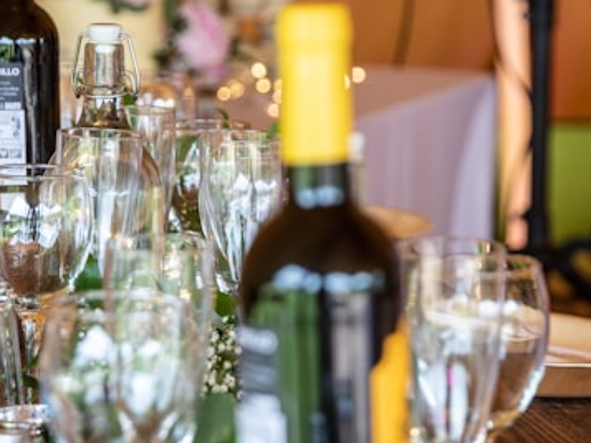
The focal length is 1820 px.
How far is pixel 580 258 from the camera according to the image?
5553mm

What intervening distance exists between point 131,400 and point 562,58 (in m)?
5.42

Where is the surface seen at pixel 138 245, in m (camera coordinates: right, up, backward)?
(-0.10, -0.02, -1.14)

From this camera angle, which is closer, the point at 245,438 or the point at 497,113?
the point at 245,438

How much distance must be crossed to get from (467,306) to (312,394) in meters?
0.24

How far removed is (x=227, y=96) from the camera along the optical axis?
287cm

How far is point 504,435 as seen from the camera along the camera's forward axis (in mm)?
1306

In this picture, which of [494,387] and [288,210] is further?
[494,387]

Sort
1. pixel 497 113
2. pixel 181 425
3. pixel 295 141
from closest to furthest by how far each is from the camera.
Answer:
pixel 295 141 → pixel 181 425 → pixel 497 113

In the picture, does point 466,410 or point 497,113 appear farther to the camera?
point 497,113

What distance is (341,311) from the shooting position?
2.56ft

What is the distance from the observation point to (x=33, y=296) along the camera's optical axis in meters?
1.28

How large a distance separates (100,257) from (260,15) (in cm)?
202

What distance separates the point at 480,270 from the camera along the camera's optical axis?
1.03m

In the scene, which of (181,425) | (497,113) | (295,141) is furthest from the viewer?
(497,113)

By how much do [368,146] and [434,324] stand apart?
7.03 feet

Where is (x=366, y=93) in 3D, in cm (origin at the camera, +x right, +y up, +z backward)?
(14, 26, -367)

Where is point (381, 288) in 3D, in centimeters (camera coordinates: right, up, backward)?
(4, -3, -79)

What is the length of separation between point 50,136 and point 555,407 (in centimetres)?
50

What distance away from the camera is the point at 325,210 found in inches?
30.9

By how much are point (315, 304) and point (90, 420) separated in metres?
0.15

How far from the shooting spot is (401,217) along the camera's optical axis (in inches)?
85.6

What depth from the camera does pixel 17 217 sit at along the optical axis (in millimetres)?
1248
